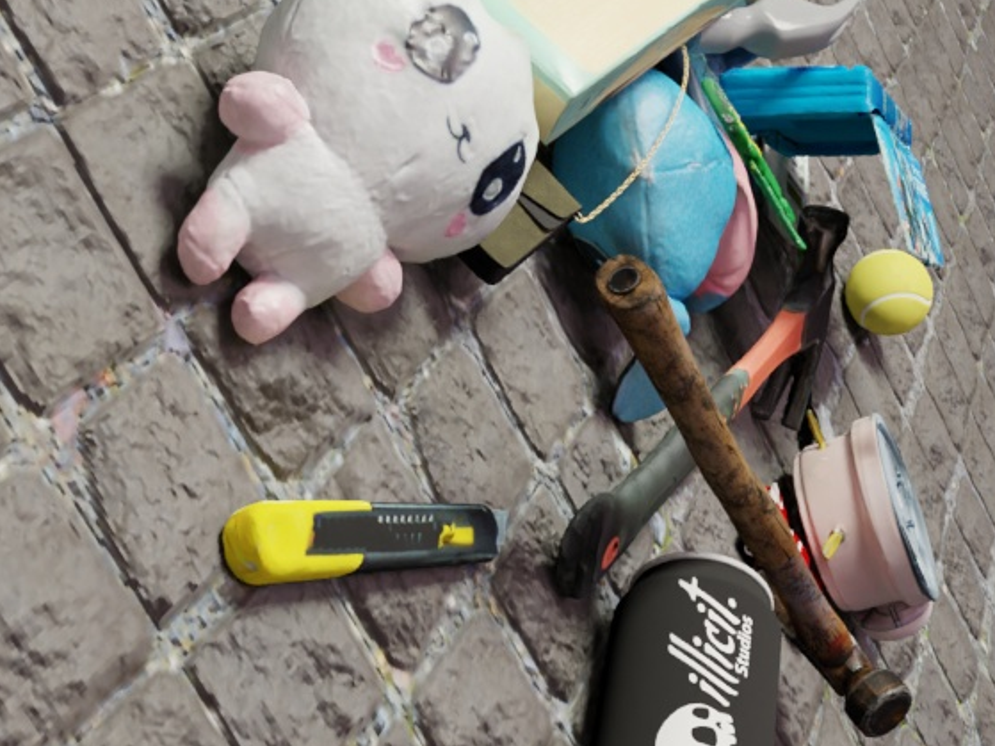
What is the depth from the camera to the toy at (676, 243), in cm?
89.8
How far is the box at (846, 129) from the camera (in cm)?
103.4
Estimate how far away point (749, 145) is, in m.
0.895
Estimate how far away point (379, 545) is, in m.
0.629
